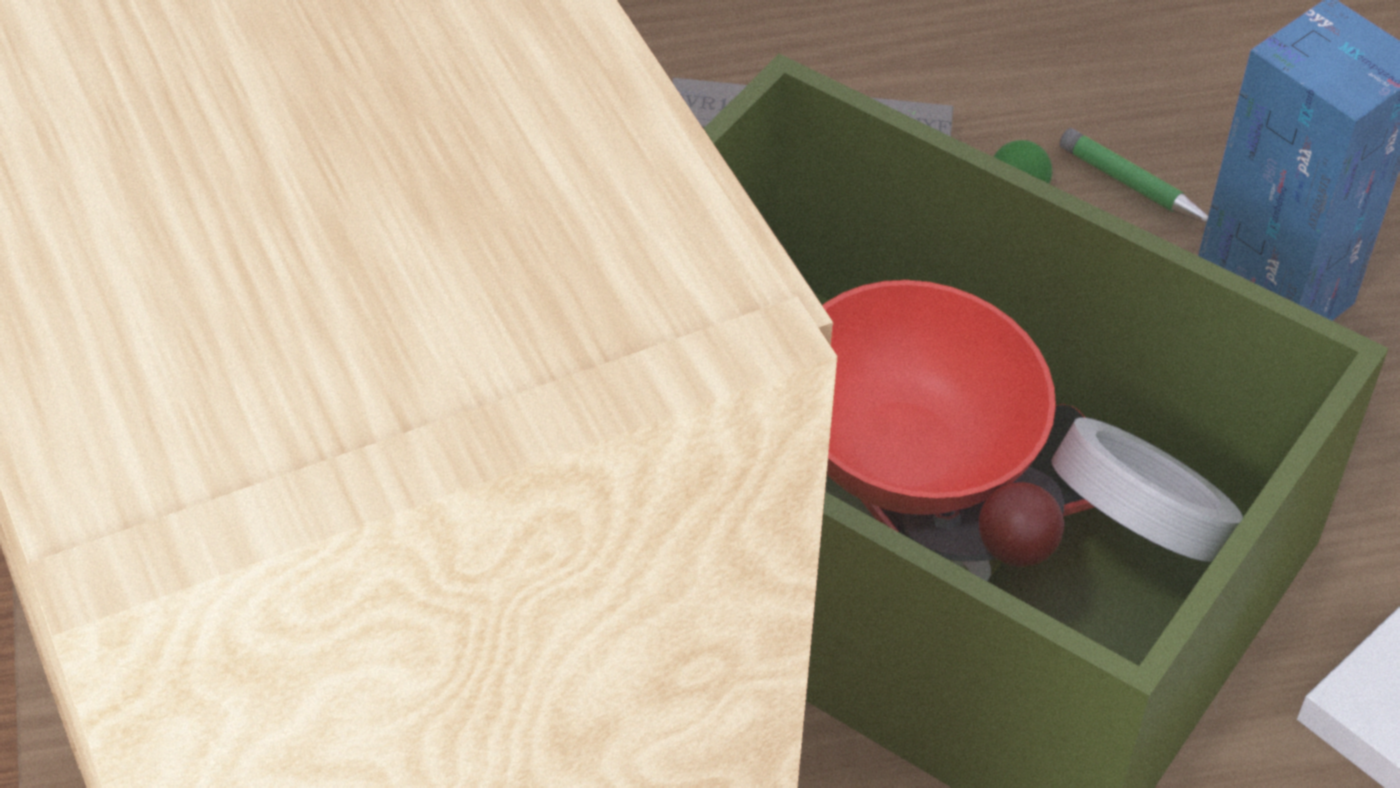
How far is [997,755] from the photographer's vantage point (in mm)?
1235

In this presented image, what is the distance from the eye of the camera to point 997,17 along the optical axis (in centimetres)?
167.0

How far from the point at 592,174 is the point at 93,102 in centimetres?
10.8

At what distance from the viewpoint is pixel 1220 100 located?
1.621m

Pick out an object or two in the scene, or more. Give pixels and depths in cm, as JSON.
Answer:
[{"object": "bowl", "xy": [932, 397], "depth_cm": 132.8}, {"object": "ball", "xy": [1021, 524], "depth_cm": 121.2}]

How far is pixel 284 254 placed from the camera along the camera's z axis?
487mm

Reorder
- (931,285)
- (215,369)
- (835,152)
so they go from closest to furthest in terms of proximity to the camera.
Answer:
(215,369), (931,285), (835,152)

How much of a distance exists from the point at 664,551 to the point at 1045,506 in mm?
745

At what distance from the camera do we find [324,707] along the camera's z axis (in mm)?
481

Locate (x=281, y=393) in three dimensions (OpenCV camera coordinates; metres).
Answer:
(-0.080, 0.000, 0.464)

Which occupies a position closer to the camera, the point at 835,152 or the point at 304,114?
the point at 304,114

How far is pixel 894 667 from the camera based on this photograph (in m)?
1.239

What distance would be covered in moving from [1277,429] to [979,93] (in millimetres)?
386

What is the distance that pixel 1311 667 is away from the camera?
1.335 meters

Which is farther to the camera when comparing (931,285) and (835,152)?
(835,152)

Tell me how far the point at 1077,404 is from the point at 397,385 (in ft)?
3.261

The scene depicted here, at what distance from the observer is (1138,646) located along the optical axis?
1.338 m

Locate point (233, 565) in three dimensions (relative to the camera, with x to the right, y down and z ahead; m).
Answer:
(-0.084, 0.031, 0.438)
